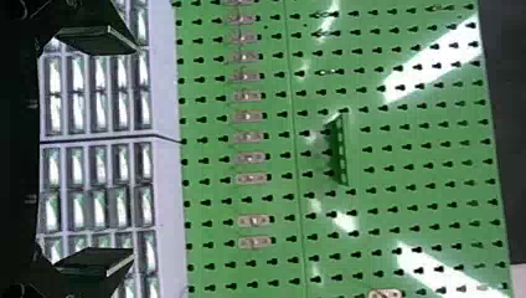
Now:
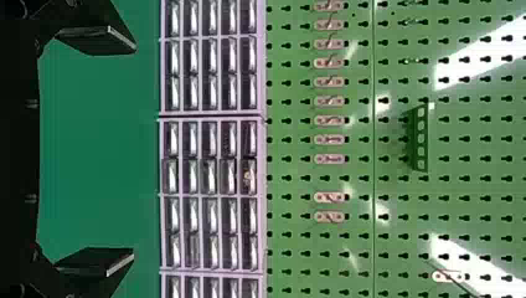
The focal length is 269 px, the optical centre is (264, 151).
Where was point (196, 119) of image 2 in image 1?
[82, 144]
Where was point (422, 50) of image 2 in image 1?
[337, 60]
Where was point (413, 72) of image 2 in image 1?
[330, 83]
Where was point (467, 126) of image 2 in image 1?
[388, 135]
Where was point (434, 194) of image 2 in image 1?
[362, 208]
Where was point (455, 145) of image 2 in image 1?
[379, 155]
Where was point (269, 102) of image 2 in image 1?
[183, 121]
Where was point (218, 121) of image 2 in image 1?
[108, 144]
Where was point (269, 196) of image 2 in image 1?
[188, 225]
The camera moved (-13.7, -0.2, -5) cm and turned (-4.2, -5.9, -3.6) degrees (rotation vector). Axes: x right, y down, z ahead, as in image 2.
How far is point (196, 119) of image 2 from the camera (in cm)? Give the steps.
In image 1: (82, 144)
Lens distortion: small
Without the rotation = (82, 144) rotated by (4.2, 5.9, 3.6) degrees = (120, 115)
Disparity in x = 120 - 196 = -76 px
Pixels from centre = 120 - 264 = -144 px
Depth = (focal length · move right - pixels from centre · move ahead) / disparity = (269 · (-13.7) - (-144) · (-5)) / (-76) = (-3685.3 - 720) / (-76) = -4405.3 / (-76) = 58.0 cm
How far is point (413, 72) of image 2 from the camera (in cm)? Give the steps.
In image 1: (330, 83)
Lens distortion: small
Without the rotation = (330, 83) rotated by (4.2, 5.9, 3.6) degrees = (367, 64)
Disparity in x = 367 - 413 = -46 px
Pixels from centre = 367 - 264 = 103 px
Depth = (focal length · move right - pixels from centre · move ahead) / disparity = (269 · (-13.7) - 103 · (-5)) / (-46) = (-3685.3 - (-515)) / (-46) = -3170.3 / (-46) = 68.9 cm
